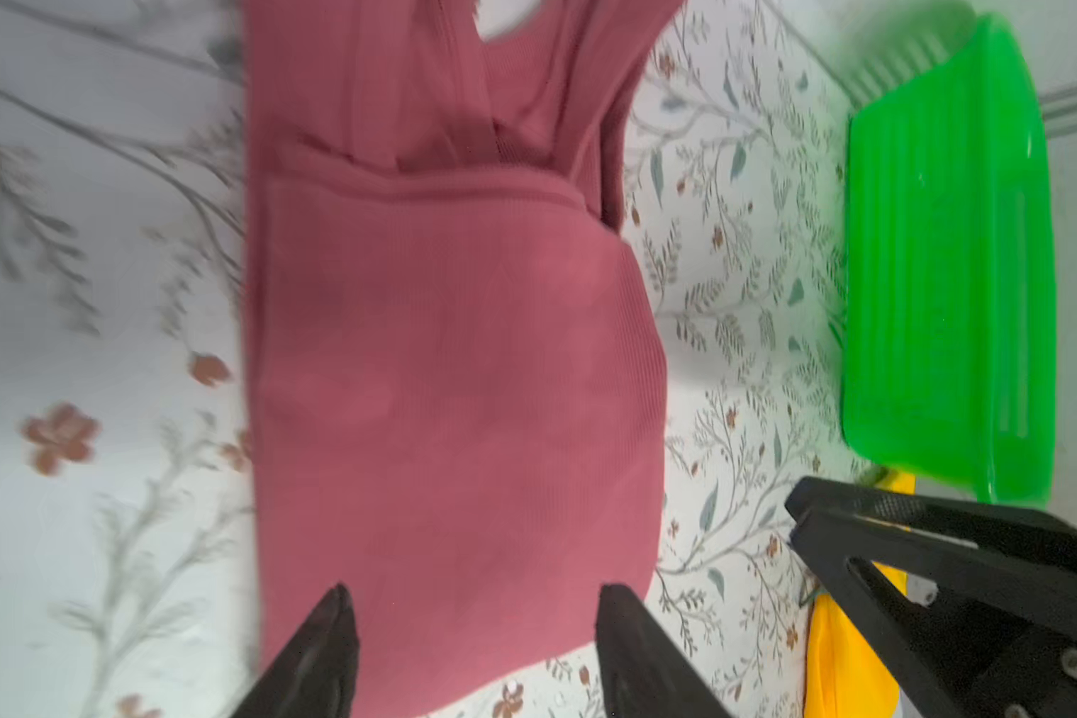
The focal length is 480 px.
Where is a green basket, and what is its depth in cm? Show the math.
Pixel: (947, 251)
Endpoints: (944, 482), (947, 16)
Span in pixels = √((947 - 944)² + (482 - 16)²) = 466 px
Actual span ≈ 37.2 cm
Distance = focal length × actual span / span in pixels = 480 × 37.2 / 466 = 38.3 cm
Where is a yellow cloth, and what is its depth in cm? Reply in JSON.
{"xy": [844, 672], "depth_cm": 35.7}
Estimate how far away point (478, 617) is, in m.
0.184
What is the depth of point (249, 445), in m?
0.150
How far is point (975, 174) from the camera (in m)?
0.356
